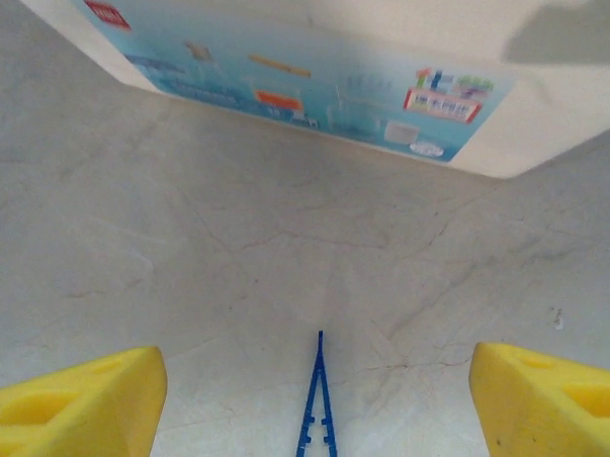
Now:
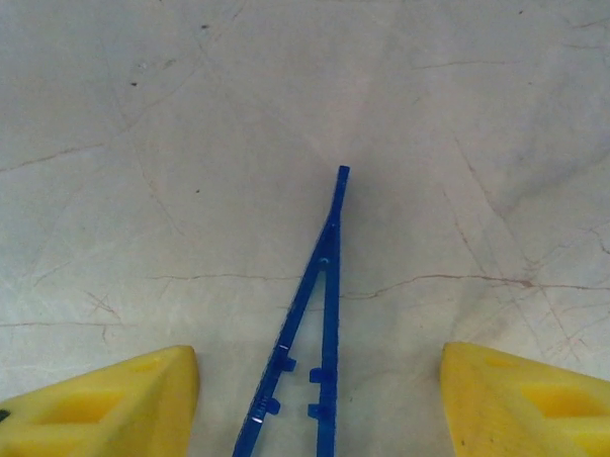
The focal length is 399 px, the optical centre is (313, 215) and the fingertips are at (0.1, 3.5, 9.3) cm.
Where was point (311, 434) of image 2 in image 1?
[326, 450]
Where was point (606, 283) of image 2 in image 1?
[437, 360]
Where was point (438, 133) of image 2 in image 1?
[357, 308]
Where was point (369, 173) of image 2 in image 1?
[331, 329]
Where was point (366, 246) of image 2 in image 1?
[335, 361]
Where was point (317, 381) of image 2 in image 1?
[324, 424]
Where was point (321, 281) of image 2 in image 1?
[319, 380]
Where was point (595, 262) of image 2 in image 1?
[431, 352]
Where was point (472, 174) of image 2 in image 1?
[373, 323]
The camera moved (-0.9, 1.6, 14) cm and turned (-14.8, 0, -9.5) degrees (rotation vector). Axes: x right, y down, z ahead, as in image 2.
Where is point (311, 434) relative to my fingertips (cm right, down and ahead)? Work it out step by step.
Match in image 1: (326, 450)
Lens distortion: small
Without the rotation = (326, 450) rotated by (14.8, 0, 9.5) degrees = (298, 327)
Shift in y = 327 - 434 = -107 px
Pixels from centre = 327 - 215 = 112 px
Depth = (focal length * move down - pixels from centre * move ahead) / shift = (399 * 1.6 - 112 * 14) / (-107) = (638.4 - 1568) / (-107) = -929.6 / (-107) = 8.7 cm
Right of the camera = (x - centre x) * depth / focal length = (311 - 313) * 8.7 / 399 = 0.0 cm
Down from the camera = (y - centre y) * depth / focal length = (434 - 215) * 8.7 / 399 = 4.8 cm
From the fingertips = (right, down, depth) - fingertips = (0.0, 4.8, 8.7) - (0.1, 3.5, 9.3) = (-0.1, 1.3, -0.6) cm
If I closed now, would that point be between the fingertips? yes
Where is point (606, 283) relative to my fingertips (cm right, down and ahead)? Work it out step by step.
Match in image 1: (437, 360)
Lens distortion: small
Without the rotation = (437, 360) rotated by (14.8, 0, 9.5) degrees = (413, 268)
Shift in x = 413 - 606 = -193 px
Pixels from centre = 413 - 313 = 100 px
Depth = (focal length * move right - pixels from centre * move ahead) / shift = (399 * (-0.9) - 100 * 14) / (-193) = (-359.1 - 1400) / (-193) = -1759.1 / (-193) = 9.1 cm
Right of the camera = (x - centre x) * depth / focal length = (606 - 313) * 9.1 / 399 = 6.7 cm
Down from the camera = (y - centre y) * depth / focal length = (283 - 215) * 9.1 / 399 = 1.6 cm
From the fingertips = (right, down, depth) - fingertips = (6.7, 1.6, 9.1) - (0.1, 3.5, 9.3) = (6.6, -1.9, -0.2) cm
If I closed now, would that point be between the fingertips? no
